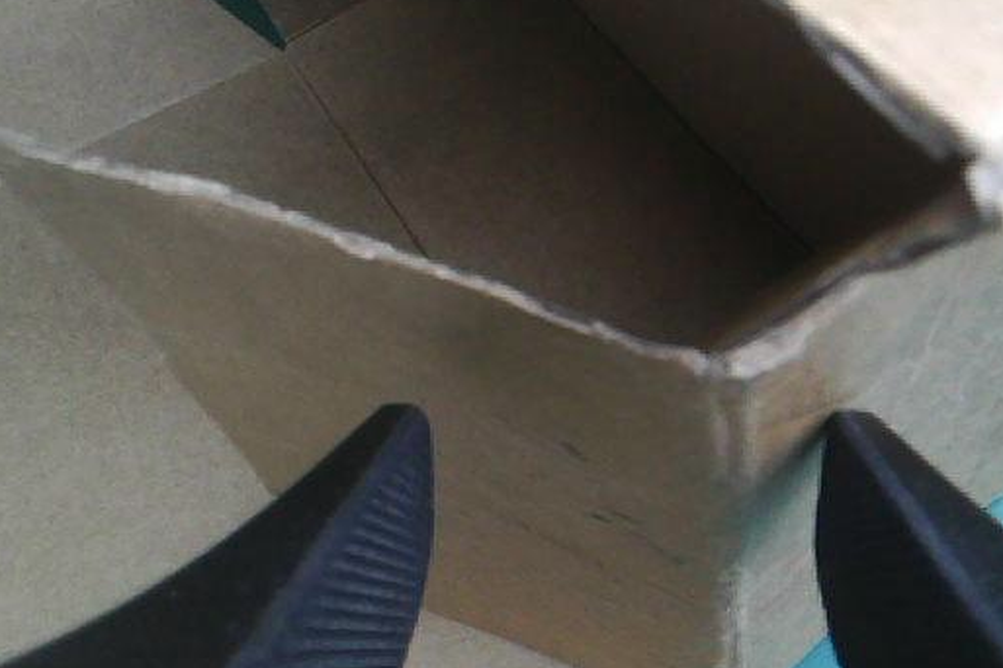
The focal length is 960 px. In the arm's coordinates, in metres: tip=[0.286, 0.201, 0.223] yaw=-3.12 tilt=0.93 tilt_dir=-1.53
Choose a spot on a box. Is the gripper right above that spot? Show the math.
Box: pixel (675, 131)
Going straight down, the gripper lands at: (624, 652)
Gap right in the image ≈ 0.016 m
Gap up in the image ≈ 0.171 m
Image right, in the arm's axes = (cos(yaw), sin(yaw)) = (cos(-3.12), sin(-3.12)) = (-1.000, -0.022)
Image up, in the arm's axes = (-sin(yaw), cos(yaw)) = (0.022, -1.000)
Move = gap right × image right + gap up × image up = 0.016 × (-1.000, -0.022) + 0.171 × (0.022, -1.000) = (-0.012, -0.171) m
Target = tip + move = (0.286, 0.201) + (-0.012, -0.171) = (0.274, 0.030) m
Distance to move = √((-0.012)² + (-0.171)²) = 0.171 m
Lined up (within 0.02 m)? 0.171 ≥ 0.02, so no
